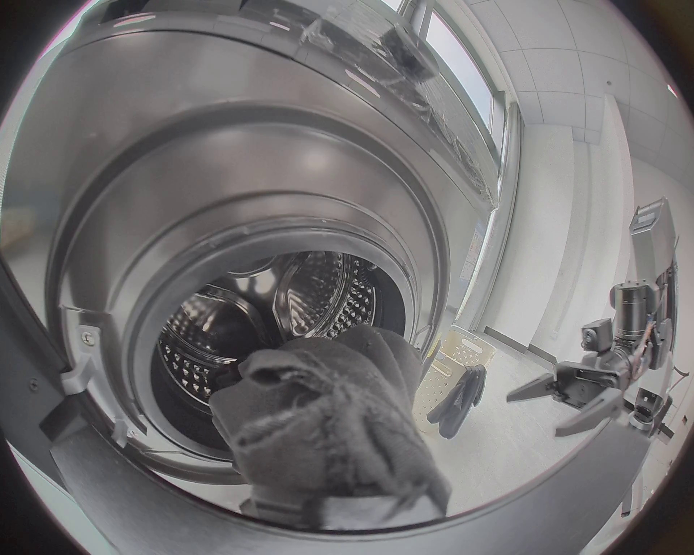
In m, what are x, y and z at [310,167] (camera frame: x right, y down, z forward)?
(-0.023, -0.071, 0.109)

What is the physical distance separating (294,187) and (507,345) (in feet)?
8.663

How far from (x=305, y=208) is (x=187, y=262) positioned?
8.1cm

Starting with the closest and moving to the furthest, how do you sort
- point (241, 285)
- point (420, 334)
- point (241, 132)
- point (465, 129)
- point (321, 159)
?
point (241, 132) → point (321, 159) → point (465, 129) → point (420, 334) → point (241, 285)

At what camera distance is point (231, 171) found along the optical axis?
8.6cm

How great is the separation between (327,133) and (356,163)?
0.100ft

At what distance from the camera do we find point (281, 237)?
0.113m

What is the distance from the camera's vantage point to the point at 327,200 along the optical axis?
0.414 feet

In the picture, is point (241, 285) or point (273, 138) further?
point (241, 285)

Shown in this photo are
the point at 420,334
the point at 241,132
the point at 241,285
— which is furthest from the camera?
the point at 241,285

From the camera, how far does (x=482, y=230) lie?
0.283 m

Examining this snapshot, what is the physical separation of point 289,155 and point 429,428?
85.7 centimetres

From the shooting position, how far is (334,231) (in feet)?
0.441

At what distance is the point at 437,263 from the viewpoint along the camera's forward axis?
0.230 metres

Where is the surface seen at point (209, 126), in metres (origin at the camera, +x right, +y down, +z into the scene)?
(-0.072, -0.079, 0.067)

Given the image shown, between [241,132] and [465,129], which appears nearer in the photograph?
[241,132]

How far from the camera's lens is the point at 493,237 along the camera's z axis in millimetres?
1635

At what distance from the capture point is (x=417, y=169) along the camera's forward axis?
0.151 metres

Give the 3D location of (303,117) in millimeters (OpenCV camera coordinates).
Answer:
(-26, -96, 91)

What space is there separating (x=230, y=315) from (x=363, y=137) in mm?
434

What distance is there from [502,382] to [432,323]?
4.558ft

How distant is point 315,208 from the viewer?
0.406ft

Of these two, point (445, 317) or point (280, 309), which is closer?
point (445, 317)
